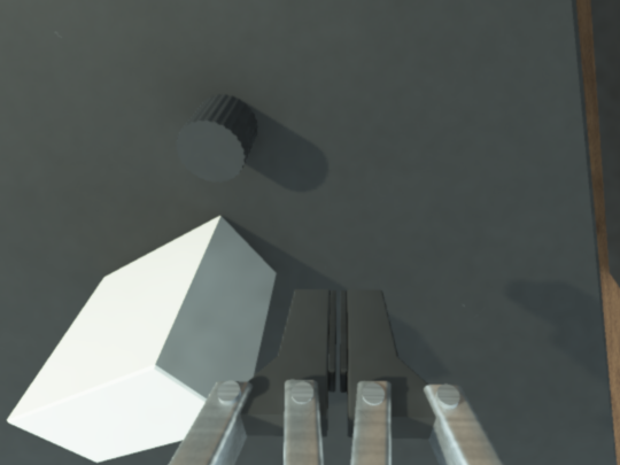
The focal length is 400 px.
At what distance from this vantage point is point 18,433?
35.9 centimetres

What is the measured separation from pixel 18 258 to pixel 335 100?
0.605 feet

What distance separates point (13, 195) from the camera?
0.612ft

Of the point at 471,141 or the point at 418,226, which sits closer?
the point at 471,141

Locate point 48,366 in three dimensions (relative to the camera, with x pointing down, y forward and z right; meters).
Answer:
(0.056, 0.171, -0.108)

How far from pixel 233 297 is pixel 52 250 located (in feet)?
0.353

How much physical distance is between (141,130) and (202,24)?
49 mm

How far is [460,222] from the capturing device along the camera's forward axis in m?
0.172

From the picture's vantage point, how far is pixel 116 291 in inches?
7.46

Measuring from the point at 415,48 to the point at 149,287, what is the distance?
0.137 meters

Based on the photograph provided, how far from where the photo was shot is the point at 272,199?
6.84 inches

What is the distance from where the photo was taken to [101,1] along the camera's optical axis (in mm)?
131

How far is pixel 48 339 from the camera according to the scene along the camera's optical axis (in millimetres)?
259

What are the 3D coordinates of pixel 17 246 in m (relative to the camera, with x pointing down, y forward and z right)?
(0.007, 0.207, -0.146)

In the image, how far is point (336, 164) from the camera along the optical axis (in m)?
0.160
